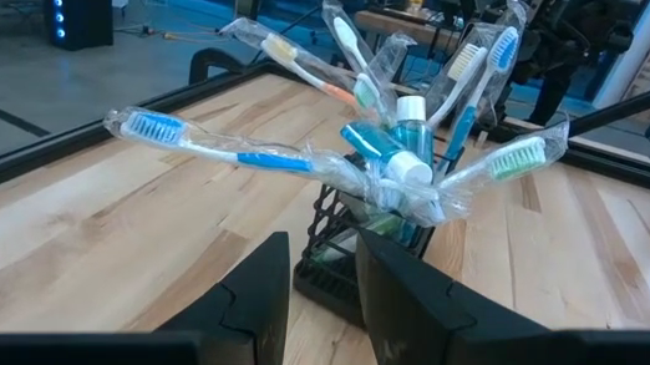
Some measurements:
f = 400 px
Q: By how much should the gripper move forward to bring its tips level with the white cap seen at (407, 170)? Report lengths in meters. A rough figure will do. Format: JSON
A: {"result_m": 0.12}
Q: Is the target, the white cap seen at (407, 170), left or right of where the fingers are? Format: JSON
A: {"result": "right"}
